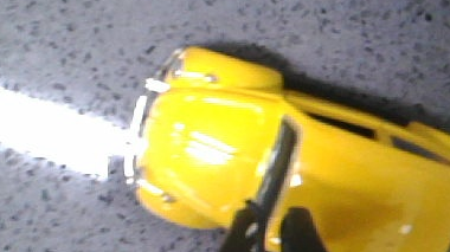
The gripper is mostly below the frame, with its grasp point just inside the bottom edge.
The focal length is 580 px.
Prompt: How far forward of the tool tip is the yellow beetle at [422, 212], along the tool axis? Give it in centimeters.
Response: It's 1.9 centimeters.

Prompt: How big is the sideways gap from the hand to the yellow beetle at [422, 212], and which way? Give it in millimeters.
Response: Probably 36 millimeters to the right.

